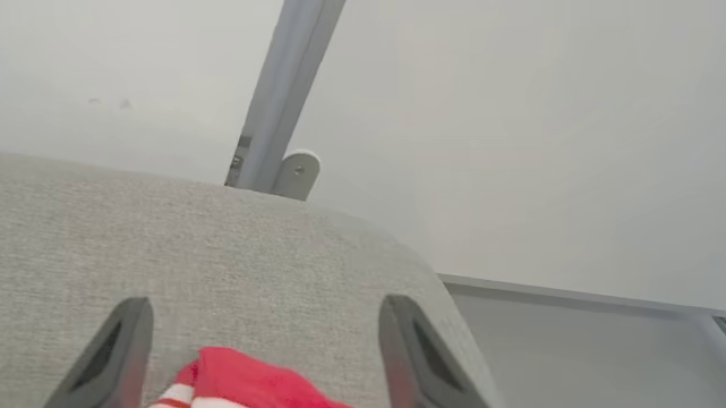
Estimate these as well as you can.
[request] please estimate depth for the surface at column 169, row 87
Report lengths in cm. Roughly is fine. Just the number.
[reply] 45
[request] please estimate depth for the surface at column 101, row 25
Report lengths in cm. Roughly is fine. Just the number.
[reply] 40
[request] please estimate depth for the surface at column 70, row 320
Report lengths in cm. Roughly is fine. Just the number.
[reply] 24
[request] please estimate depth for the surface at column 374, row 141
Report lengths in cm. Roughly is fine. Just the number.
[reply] 65
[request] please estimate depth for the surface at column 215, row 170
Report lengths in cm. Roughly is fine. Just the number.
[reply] 53
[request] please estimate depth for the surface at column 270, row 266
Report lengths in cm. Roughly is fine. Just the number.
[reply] 34
